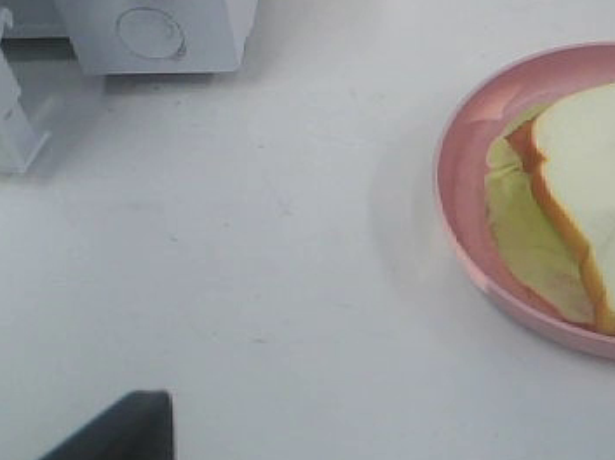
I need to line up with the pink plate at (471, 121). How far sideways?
Right: 3 cm

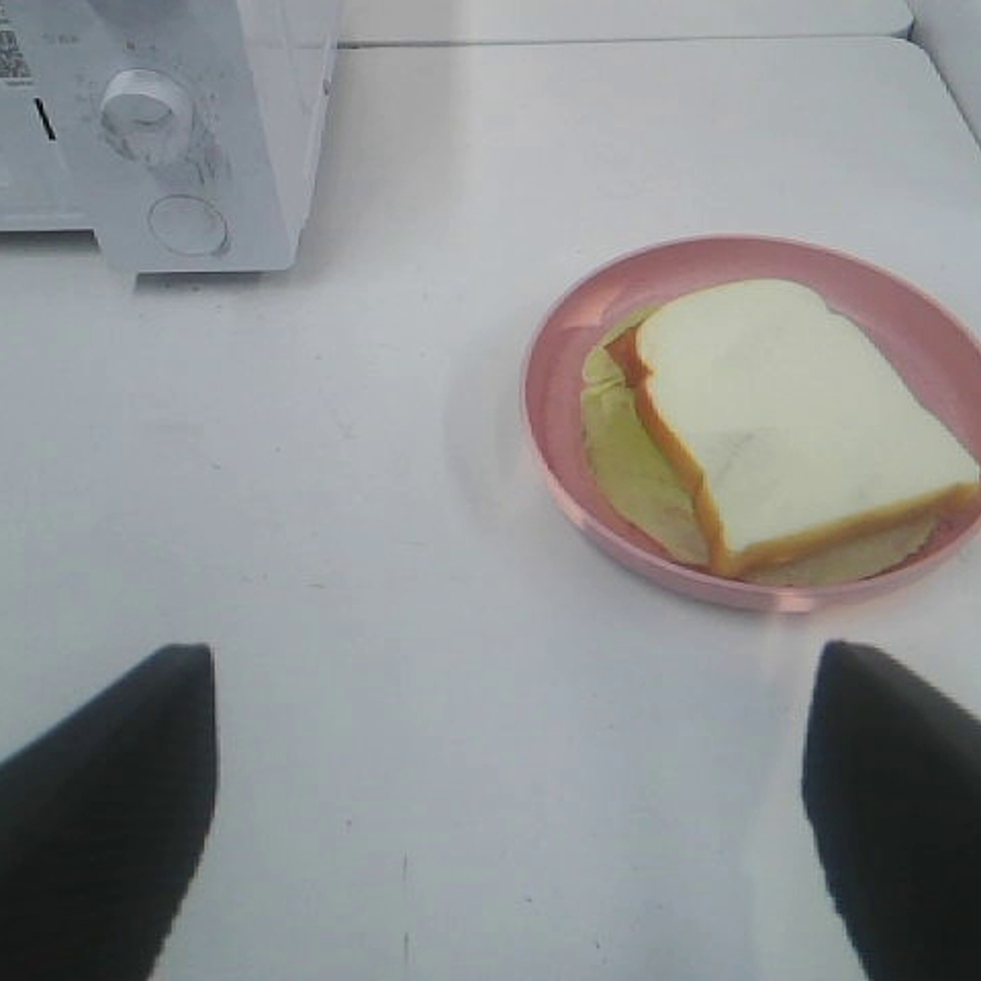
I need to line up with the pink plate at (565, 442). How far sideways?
Right: 3 cm

